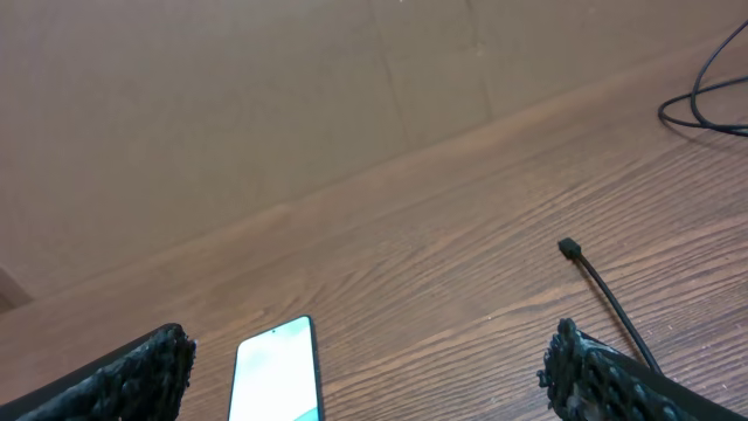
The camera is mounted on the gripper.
How much should the hand move in the plane perpendicular to the gripper's axis to point right at the phone? Report lengths in mm. Use a full sentence.

Aligning the claw with the phone in the tool frame takes 77 mm left and 186 mm down.

Is the gripper going to be short of the phone even after moving 200 mm in the direction it points?

nope

